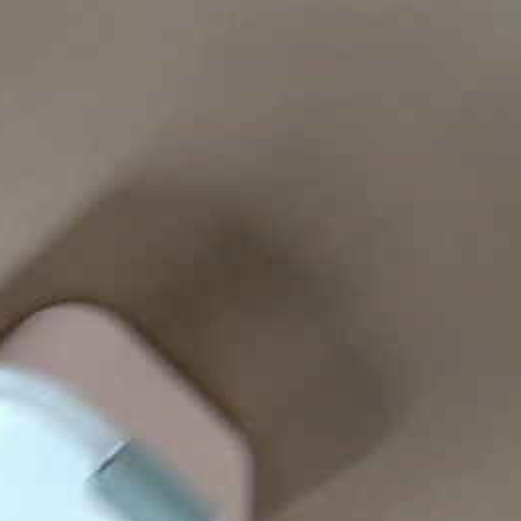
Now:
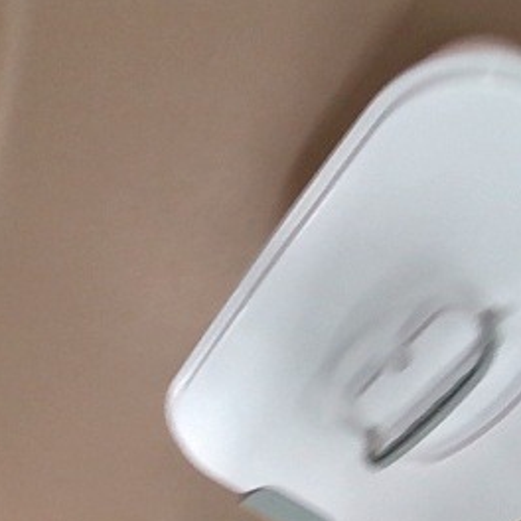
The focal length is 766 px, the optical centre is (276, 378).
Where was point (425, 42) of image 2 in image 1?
[49, 292]
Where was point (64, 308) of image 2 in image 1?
out of view
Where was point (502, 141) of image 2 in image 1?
[31, 449]
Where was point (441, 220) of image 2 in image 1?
out of view
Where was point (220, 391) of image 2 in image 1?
out of view
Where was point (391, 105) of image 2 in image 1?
out of view
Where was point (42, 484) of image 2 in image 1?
out of view
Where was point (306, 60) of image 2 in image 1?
out of view
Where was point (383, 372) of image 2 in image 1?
out of view
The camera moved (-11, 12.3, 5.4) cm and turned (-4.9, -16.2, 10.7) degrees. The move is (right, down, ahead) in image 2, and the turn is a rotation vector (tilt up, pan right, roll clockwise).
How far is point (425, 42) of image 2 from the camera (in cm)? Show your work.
Same point in image 1: (49, 292)
Lens distortion: small
Without the rotation = (49, 292) rotated by (4.9, 16.2, -10.7) degrees = (252, 253)
Parallax in y = 253 − 42 = 211 px
Pixels from centre = 253 − 378 = -125 px
Depth = (focal length × move down − pixels from centre × move ahead) ÷ parallax = (766 × 12.3 − (-125) × 5.4) ÷ 211 = (9421.8 − (-675)) ÷ 211 = 10096.8 ÷ 211 = 47.9 cm
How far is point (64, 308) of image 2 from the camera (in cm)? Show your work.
Same point in image 1: out of view, so can't triangulate
Depth by eye ≈ 66.2 cm
